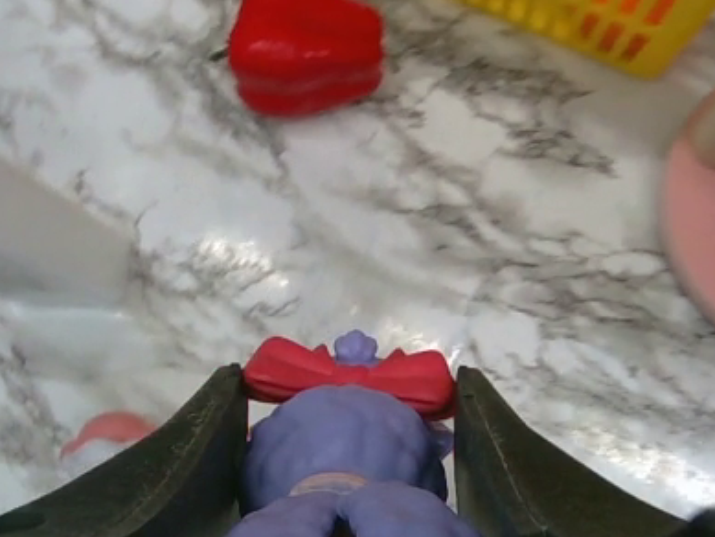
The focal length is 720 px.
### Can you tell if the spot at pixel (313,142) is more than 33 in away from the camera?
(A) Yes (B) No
B

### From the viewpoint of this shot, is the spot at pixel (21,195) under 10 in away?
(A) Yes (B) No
B

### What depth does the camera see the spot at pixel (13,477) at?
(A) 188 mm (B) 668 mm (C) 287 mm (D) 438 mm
D

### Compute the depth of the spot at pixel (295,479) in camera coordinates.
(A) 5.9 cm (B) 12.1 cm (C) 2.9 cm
B

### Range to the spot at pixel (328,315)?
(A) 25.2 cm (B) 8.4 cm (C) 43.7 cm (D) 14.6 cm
C

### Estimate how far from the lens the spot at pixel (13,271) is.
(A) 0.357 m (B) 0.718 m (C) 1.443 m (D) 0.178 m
A

